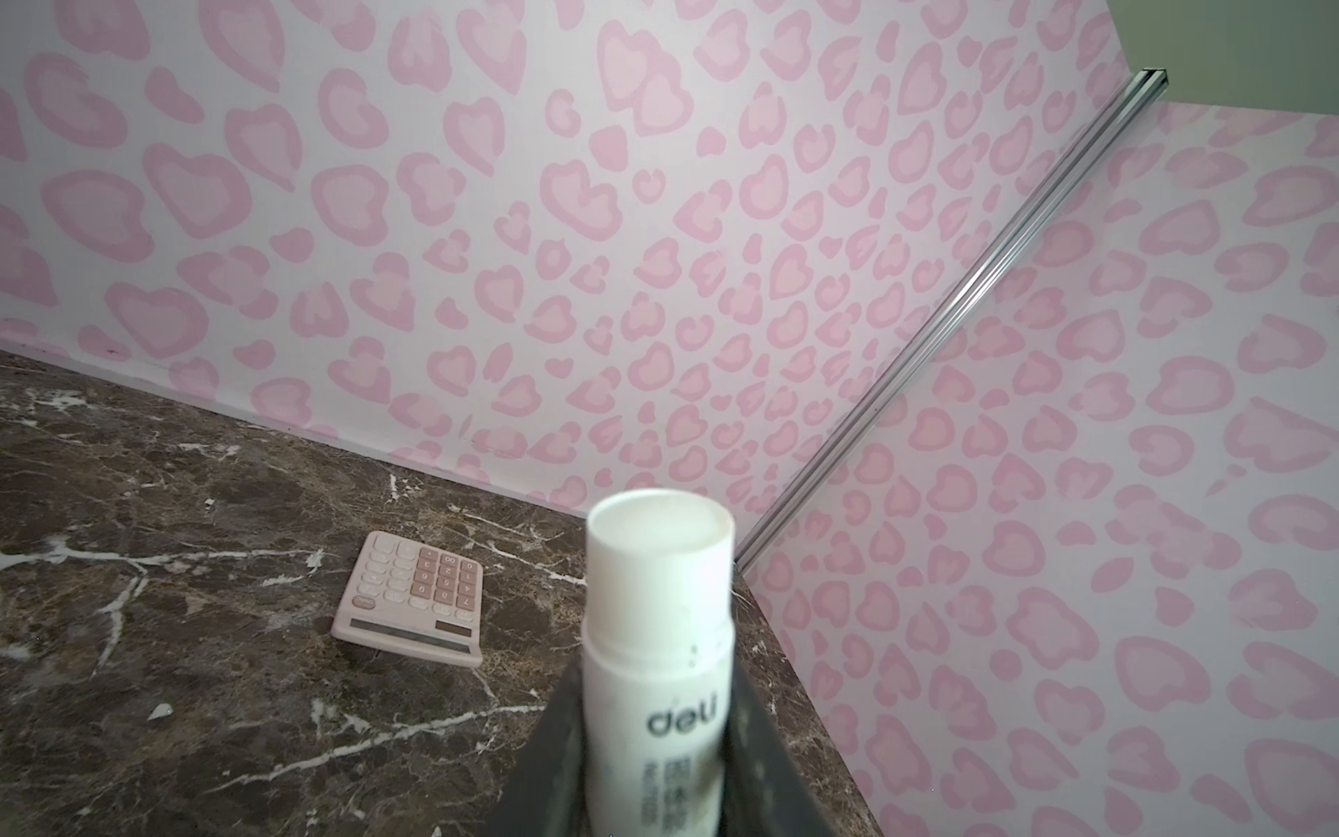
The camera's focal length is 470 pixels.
> To stop the cap at 685,591 from being pushed sideways into the calculator, which side of the cap at 685,591 should a stopper go on, right or left, as the camera sees it?
left
> Suppose someone at the camera is told the calculator is rightward of the cap at 685,591. Were they told the truth?
no
> Is it correct to say that the cap at 685,591 sits nearer to the camera than the calculator?
yes
> If the true camera distance of the cap at 685,591 were mistakenly recorded as the distance of the calculator, would the recorded value for the calculator be too low or too high?
too low
